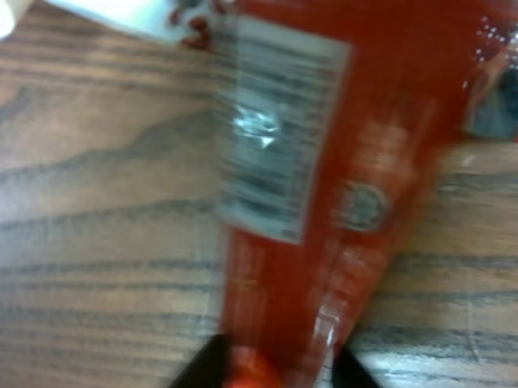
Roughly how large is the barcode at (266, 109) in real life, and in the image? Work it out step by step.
Actual size ≈ 4.4 cm
Edges: (236, 225), (288, 27)
Apparent size = √((288 − 236)² + (225 − 27)²) = 205 px
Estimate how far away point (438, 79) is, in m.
0.07
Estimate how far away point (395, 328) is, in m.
0.10
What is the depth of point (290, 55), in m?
0.07
